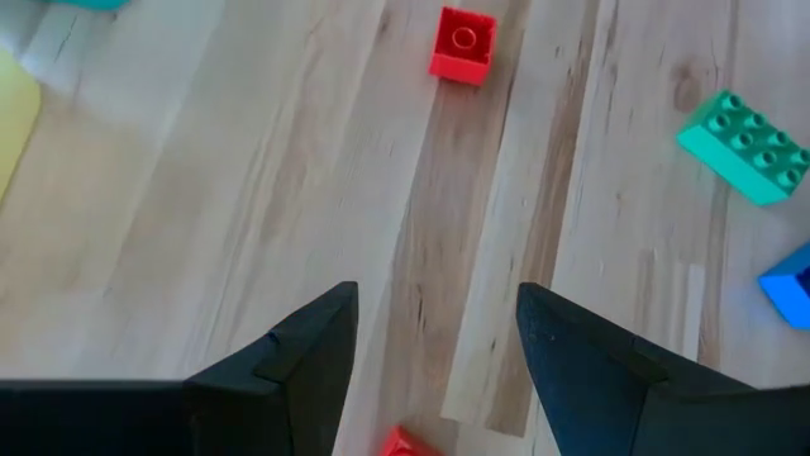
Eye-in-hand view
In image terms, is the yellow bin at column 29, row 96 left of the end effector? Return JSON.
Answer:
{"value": true}
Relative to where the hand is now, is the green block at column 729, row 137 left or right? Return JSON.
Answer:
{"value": "right"}
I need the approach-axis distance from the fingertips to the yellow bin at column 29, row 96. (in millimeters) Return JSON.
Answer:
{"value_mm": 121}
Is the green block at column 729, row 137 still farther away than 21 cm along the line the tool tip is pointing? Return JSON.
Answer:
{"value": false}
